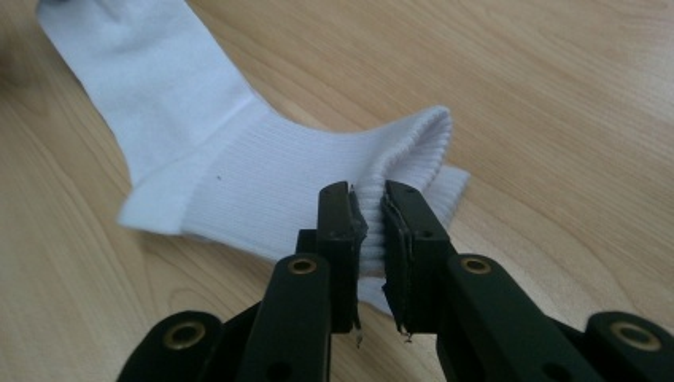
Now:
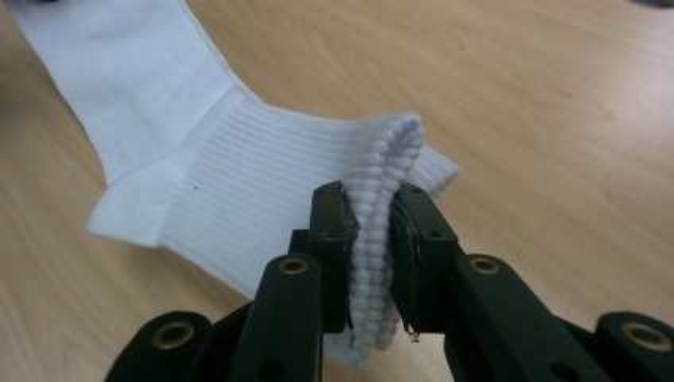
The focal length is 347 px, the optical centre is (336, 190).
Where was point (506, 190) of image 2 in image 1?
[592, 102]
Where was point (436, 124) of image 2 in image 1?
[509, 42]
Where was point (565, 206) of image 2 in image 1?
[663, 115]
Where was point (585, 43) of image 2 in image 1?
out of view
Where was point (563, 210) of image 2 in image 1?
[661, 119]
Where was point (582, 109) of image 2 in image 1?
out of view
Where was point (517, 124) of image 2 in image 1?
[601, 38]
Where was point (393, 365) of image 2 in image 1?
hidden
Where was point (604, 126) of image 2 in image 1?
out of view
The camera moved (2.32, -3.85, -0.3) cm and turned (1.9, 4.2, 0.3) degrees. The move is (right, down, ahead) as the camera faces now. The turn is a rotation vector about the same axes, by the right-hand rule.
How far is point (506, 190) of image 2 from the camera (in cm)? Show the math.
Same point in image 1: (592, 102)
Lens distortion: small
Without the rotation = (592, 102) rotated by (-1.9, -4.2, -0.3) degrees = (553, 117)
Parallax in y = 117 - 190 = -73 px
Pixels from centre = 117 - 190 = -73 px
Depth = (focal length × move down - pixels from centre × move ahead) / parallax = (347 × (-3.85) - (-73) × (-0.3)) / (-73) = (-1335.95 - 21.9) / (-73) = -1357.85 / (-73) = 18.6 cm
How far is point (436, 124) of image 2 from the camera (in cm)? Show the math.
Same point in image 1: (509, 42)
Lens distortion: small
Without the rotation = (509, 42) rotated by (-1.9, -4.2, -0.3) degrees = (476, 59)
Parallax in y = 59 - 124 = -65 px
Pixels from centre = 59 - 190 = -131 px
Depth = (focal length × move down - pixels from centre × move ahead) / parallax = (347 × (-3.85) - (-131) × (-0.3)) / (-65) = (-1335.95 - 39.3) / (-65) = -1375.25 / (-65) = 21.2 cm
